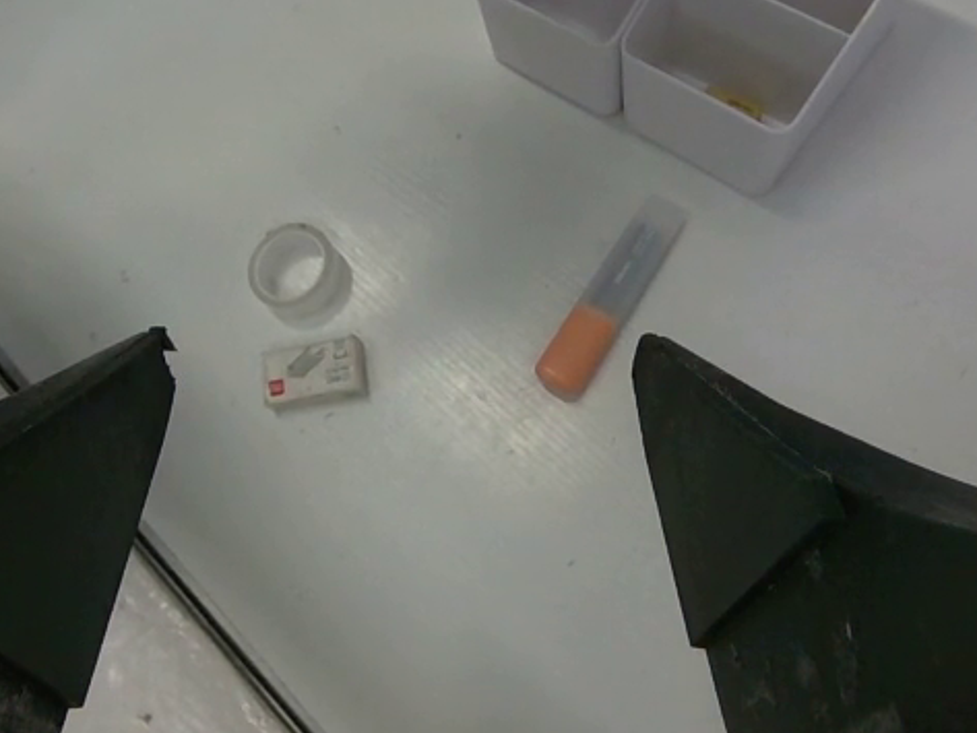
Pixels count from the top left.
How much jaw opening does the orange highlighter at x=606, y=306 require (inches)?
I'd estimate 1.0 in.

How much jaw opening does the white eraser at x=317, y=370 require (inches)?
I'd estimate 1.3 in.

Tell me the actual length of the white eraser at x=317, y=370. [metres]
Roughly 0.055 m at its longest.

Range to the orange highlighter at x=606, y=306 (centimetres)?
Around 41.8 cm.

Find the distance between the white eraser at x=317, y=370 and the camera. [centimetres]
I'd say 43.2 cm.

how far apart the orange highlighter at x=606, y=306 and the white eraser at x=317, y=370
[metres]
About 0.155 m.

